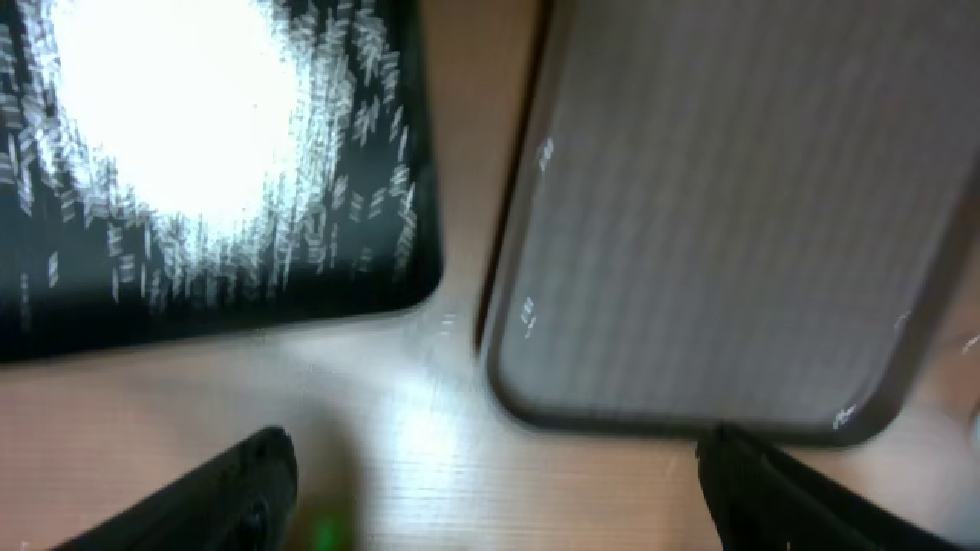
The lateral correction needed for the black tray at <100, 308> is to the left.
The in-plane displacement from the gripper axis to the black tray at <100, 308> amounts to 0.180 m left and 0.041 m down.
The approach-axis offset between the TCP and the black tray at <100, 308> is 0.125 m.
